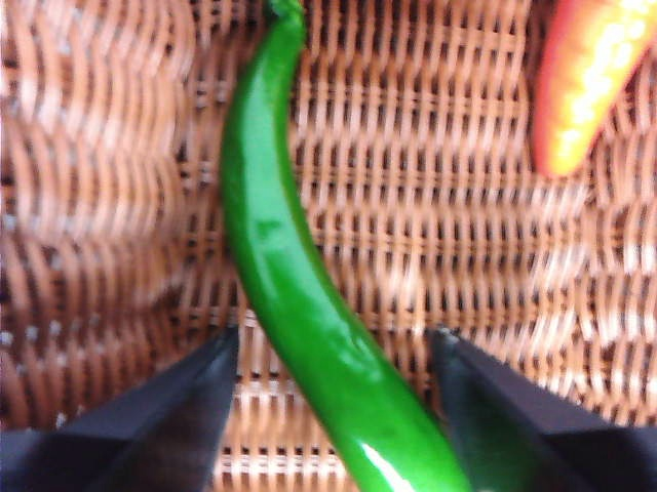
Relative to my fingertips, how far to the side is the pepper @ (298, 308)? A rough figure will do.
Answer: 1 centimeter to the left.
